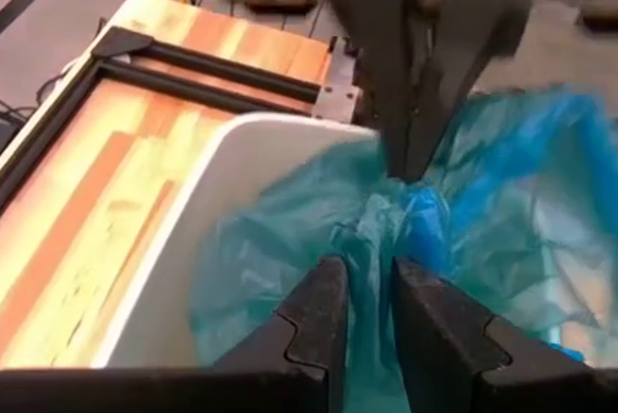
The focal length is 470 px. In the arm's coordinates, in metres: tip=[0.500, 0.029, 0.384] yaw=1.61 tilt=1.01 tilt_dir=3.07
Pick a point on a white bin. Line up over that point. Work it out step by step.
White bin: at (265, 142)
Spot straight below the gripper: (375, 279)
Offset right in the image ≈ -0.030 m
Offset up in the image ≈ 0.124 m
Image right, in the arm's axes = (cos(yaw), sin(yaw)) = (cos(1.61), sin(1.61)) = (-0.039, 0.999)
Image up, in the arm's axes = (-sin(yaw), cos(yaw)) = (-0.999, -0.039)
Move = offset right × image right + offset up × image up = -0.030 × (-0.039, 0.999) + 0.124 × (-0.999, -0.039) = (-0.123, -0.035) m
Target = tip + move = (0.500, 0.029) + (-0.123, -0.035) = (0.377, -0.006) m
Distance to move = √((-0.123)² + (-0.035)²) = 0.128 m
Lined up before moving (within 0.02 m)? 0.128 ≥ 0.02, so no
